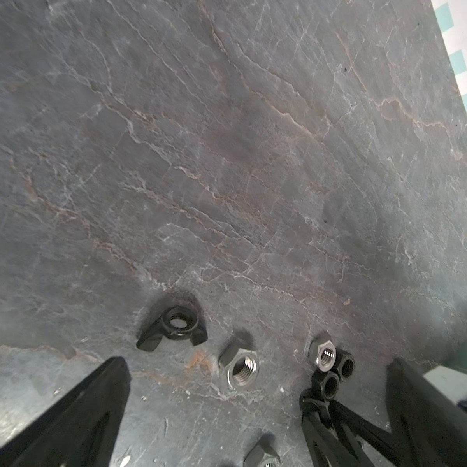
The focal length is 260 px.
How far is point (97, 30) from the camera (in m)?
0.135
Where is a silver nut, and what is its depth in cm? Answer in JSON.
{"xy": [323, 354], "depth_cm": 21.3}
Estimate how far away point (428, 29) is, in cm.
31.6
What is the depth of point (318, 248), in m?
0.216
